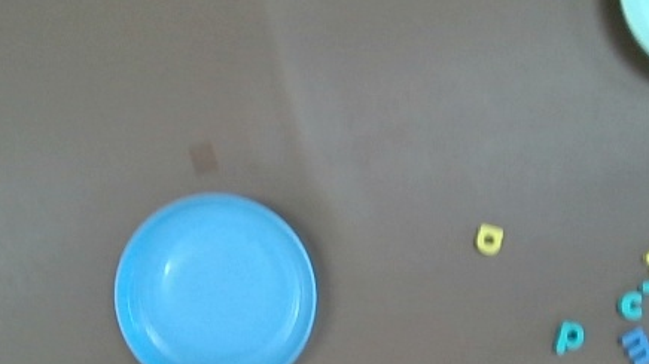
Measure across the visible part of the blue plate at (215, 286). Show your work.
True size ≈ 19.6 cm
Edges: (115, 296), (316, 296)
Size in the image = 316 − 115 = 201 px
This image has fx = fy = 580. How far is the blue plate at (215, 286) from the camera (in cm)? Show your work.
Depth = focal length × true size ÷ size in the image = 580 × 19.6 ÷ 201 = 56.6 cm
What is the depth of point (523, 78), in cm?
57.6
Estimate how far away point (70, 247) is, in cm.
58.3
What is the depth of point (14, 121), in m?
0.575
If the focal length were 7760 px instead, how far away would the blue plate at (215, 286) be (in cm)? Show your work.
Depth = focal length × true size ÷ size in the image = 7760 × 19.6 ÷ 201 = 756.7 cm
